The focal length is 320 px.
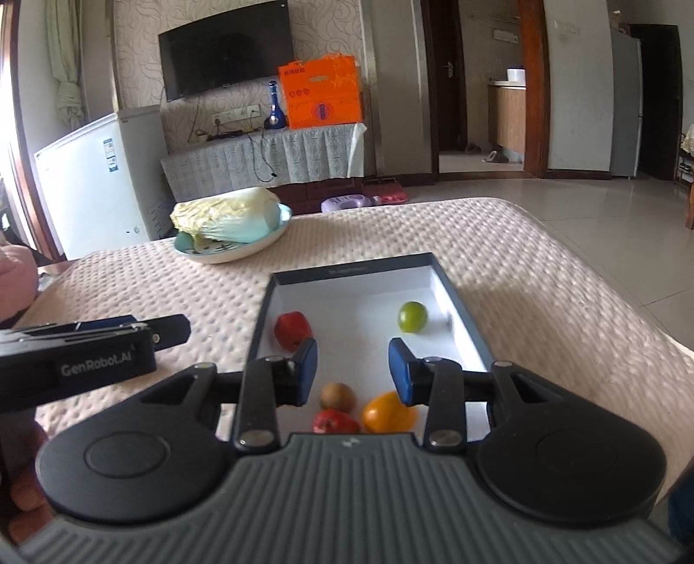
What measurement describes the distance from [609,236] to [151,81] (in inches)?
122.45

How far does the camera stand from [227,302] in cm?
36.2

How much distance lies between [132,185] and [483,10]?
361.0 centimetres

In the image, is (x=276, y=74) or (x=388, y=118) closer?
(x=276, y=74)

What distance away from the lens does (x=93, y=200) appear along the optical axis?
144.1 centimetres

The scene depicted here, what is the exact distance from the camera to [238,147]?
5.313 feet

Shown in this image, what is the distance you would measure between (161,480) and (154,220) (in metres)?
2.032

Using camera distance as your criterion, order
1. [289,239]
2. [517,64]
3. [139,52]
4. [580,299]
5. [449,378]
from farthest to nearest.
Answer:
1. [517,64]
2. [139,52]
3. [289,239]
4. [580,299]
5. [449,378]

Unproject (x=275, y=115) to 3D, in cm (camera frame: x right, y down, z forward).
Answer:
(-46.8, -92.0, 177.3)

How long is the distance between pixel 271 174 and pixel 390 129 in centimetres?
85.6

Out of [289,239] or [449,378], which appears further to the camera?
[289,239]

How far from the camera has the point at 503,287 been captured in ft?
1.079

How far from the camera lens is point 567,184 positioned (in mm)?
2145

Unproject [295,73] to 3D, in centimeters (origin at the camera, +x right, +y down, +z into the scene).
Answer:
(-29.2, -99.6, 143.1)

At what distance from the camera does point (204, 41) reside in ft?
5.032

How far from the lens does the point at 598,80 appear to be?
5.748 feet

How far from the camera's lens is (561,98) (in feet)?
6.133

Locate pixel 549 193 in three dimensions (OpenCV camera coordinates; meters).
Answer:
(1.427, -0.524, 1.971)

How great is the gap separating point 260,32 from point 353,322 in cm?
204.4

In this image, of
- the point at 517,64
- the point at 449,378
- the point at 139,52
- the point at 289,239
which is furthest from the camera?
the point at 517,64

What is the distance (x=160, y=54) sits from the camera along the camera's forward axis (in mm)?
1573

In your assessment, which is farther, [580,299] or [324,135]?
[324,135]

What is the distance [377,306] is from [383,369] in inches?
3.28
